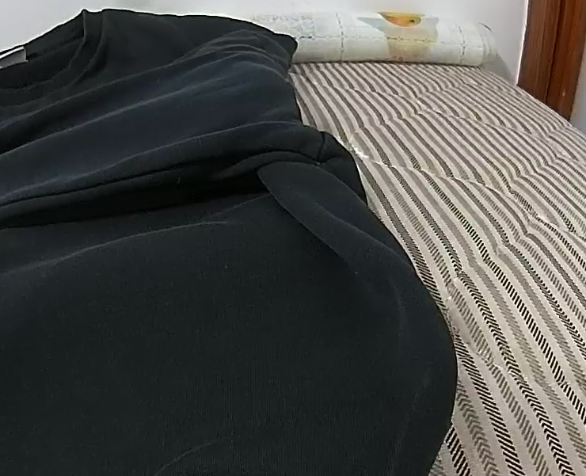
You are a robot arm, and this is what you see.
Which is at a greater distance from the camera, point column 156, row 85 or point column 163, row 260? Answer: point column 156, row 85
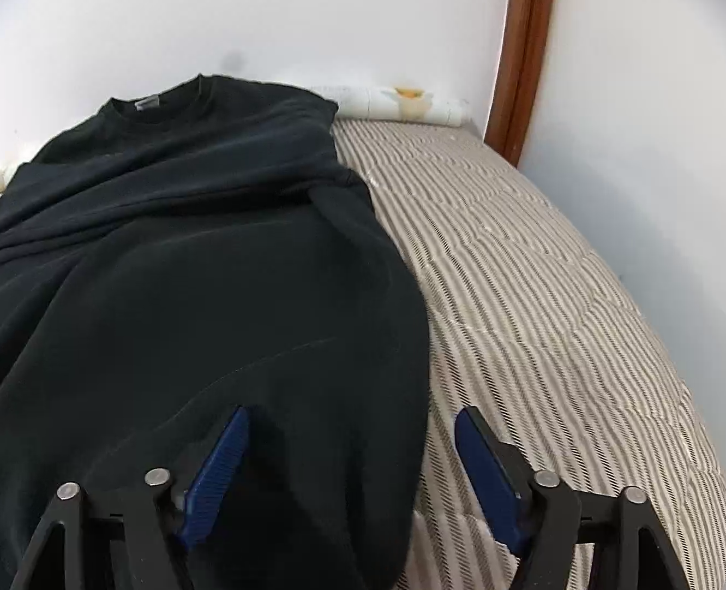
Which is at a greater distance from the camera, point column 601, row 133 or point column 411, row 236? Answer: point column 601, row 133
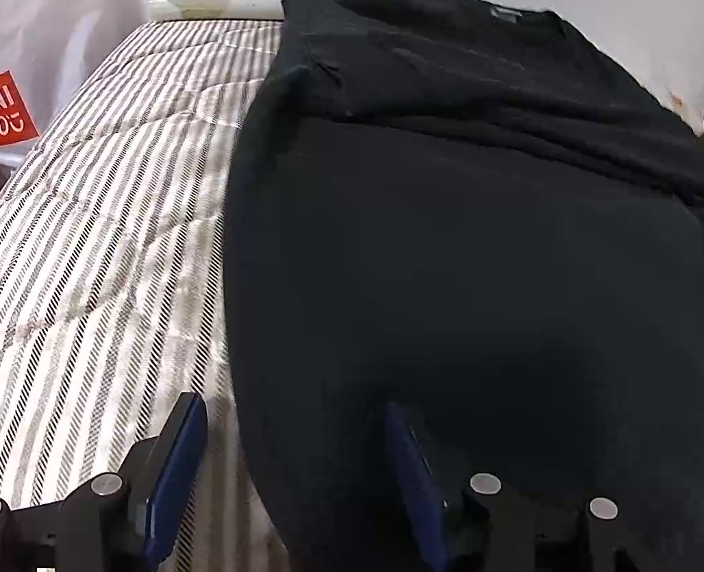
Which is at a greater distance from the camera, point column 183, row 336 or point column 387, row 268? Answer: point column 387, row 268
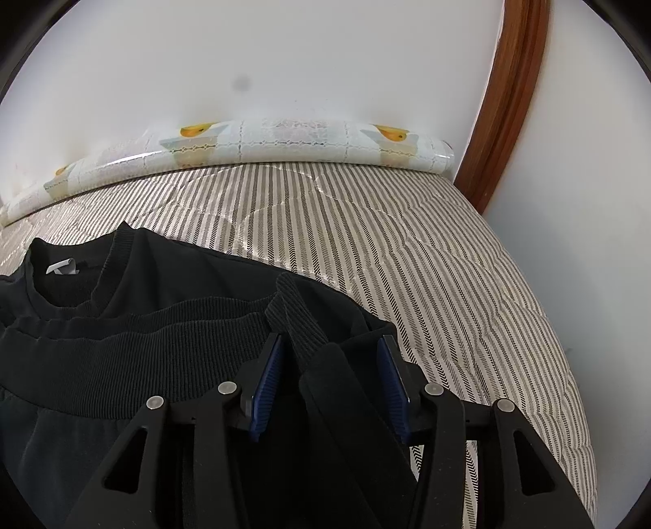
Which is at a greater distance from the camera, point column 256, row 167 or point column 309, row 255? Answer: point column 256, row 167
